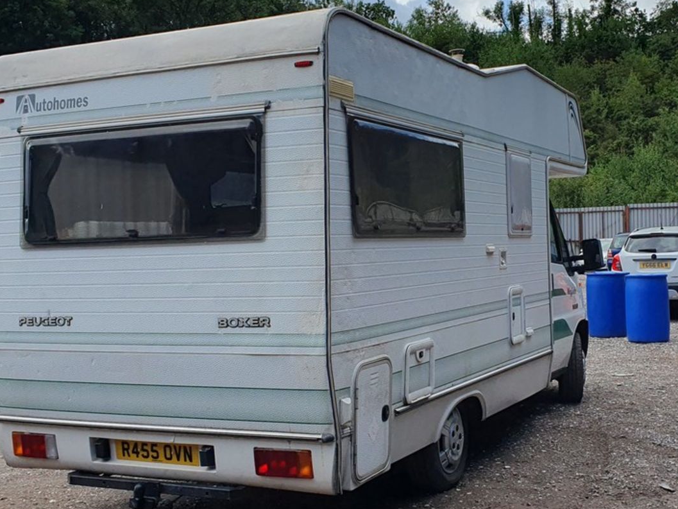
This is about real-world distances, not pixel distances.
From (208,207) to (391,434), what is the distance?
63.4 inches

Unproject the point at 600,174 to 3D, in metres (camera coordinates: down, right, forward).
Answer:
(-3.42, 11.13, 38.14)

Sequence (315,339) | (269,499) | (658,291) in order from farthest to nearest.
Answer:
(658,291), (269,499), (315,339)

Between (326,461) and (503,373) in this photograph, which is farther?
(503,373)

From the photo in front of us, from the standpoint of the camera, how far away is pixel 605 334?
1378cm

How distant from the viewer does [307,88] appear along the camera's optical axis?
452 centimetres

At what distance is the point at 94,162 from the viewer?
5.05 metres

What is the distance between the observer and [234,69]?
469 cm

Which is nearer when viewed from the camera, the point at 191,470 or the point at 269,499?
the point at 191,470

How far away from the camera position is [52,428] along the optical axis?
202 inches

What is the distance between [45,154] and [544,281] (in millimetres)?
4237

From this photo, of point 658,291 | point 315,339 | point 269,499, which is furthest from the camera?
point 658,291

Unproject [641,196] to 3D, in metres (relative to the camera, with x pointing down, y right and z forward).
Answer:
(-2.28, 11.92, 35.19)

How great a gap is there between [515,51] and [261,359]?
6642cm

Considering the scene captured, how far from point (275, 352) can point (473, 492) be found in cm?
220

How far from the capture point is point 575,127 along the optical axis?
8.61 metres

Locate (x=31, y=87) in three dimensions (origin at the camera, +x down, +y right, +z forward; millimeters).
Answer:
(-958, -1760, 5228)

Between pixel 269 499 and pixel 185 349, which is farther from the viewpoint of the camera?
pixel 269 499

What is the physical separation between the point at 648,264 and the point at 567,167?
7.53m

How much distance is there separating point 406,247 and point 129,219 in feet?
5.13

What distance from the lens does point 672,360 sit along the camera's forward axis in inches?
445

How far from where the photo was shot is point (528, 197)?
23.8 ft

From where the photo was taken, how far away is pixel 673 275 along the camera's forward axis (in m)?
15.2
